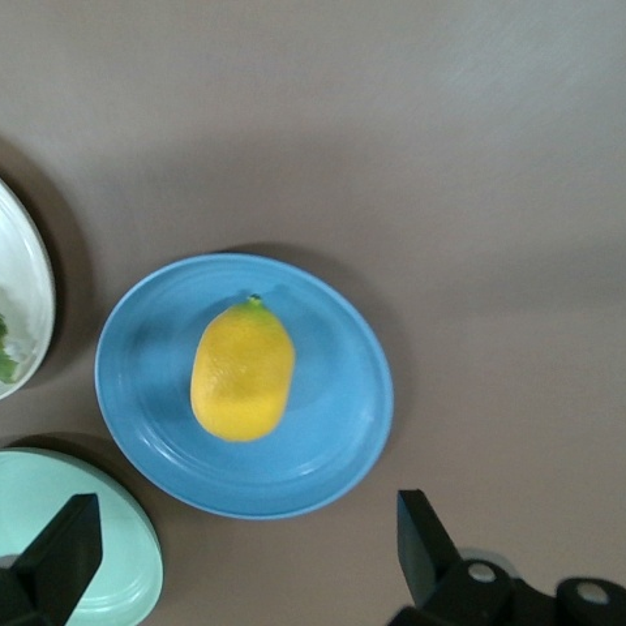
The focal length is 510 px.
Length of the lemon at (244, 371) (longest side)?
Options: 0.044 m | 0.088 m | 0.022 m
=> 0.088 m
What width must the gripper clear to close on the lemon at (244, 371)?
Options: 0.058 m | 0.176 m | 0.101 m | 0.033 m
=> 0.058 m
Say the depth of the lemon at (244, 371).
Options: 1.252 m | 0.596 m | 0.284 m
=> 0.284 m
